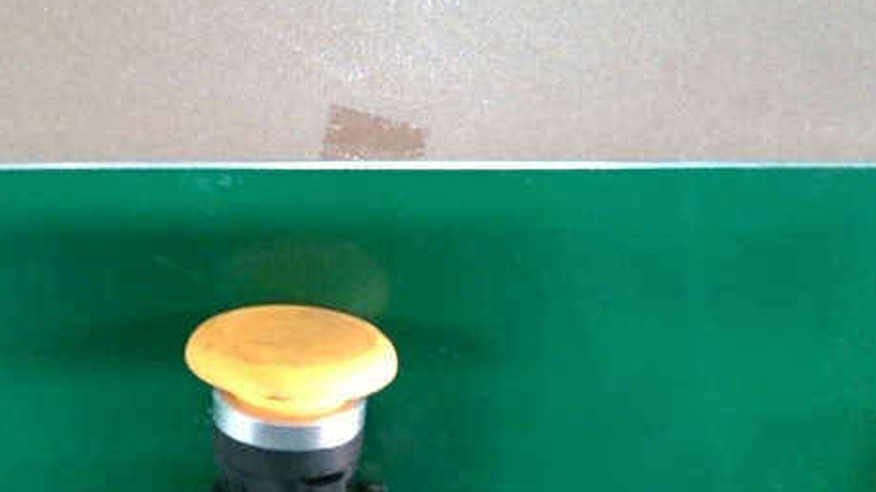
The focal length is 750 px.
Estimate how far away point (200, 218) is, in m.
0.152
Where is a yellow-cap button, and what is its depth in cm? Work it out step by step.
Position in the image: (292, 362)
Edge pixels: (187, 363), (396, 363)
Apparent size = 396 - 187 = 209 px
Physical size: about 4.0 cm
Depth = focal length * physical size / apparent size = 750 * 4.0 / 209 = 14.4 cm
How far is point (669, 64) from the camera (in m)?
0.214
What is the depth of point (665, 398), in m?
0.163
